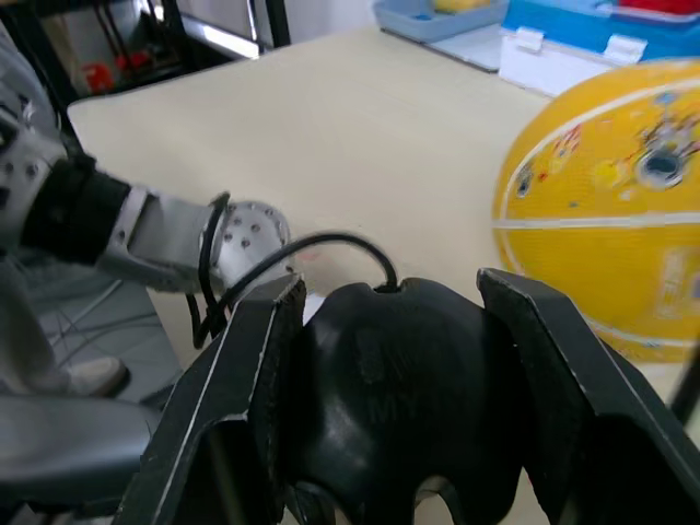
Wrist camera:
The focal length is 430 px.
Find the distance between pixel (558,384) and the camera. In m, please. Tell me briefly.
The camera is separated from pixel (558,384) by 0.063 metres.

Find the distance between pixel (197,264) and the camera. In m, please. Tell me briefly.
The camera is separated from pixel (197,264) by 0.268 metres.

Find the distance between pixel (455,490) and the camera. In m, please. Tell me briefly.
The camera is separated from pixel (455,490) by 0.064 metres.

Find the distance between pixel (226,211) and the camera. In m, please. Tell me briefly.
The camera is separated from pixel (226,211) by 0.273 metres.

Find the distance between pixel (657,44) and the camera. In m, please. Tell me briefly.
The camera is separated from pixel (657,44) by 0.453 metres.

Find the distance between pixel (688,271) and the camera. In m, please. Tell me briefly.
The camera is separated from pixel (688,271) by 0.196 metres.

